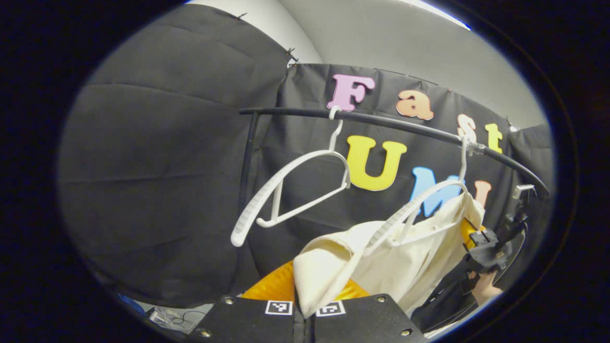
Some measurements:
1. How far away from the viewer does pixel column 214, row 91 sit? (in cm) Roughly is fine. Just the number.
66
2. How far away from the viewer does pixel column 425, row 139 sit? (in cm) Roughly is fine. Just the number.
70
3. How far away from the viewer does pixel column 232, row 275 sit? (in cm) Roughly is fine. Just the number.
85
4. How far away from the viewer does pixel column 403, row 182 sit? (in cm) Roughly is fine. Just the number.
72
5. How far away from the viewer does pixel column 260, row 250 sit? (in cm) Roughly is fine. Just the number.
87
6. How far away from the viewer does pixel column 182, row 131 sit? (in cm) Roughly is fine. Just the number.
57
